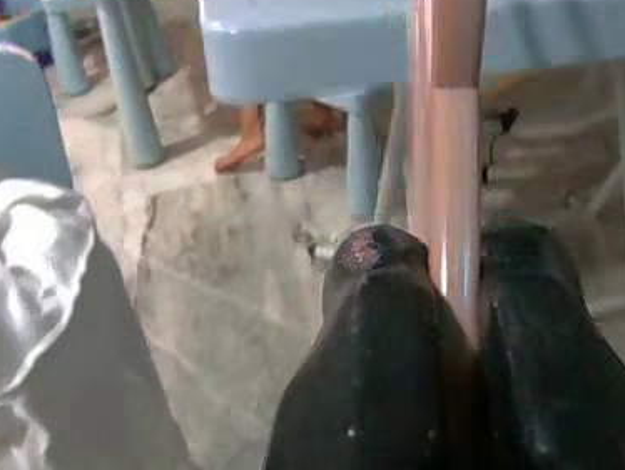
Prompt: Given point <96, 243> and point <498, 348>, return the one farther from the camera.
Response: point <96, 243>

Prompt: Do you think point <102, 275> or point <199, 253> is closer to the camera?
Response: point <102, 275>

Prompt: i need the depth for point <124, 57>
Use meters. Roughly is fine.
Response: 1.45

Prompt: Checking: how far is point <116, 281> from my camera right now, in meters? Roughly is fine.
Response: 0.47

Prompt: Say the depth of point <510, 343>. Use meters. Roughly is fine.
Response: 0.06

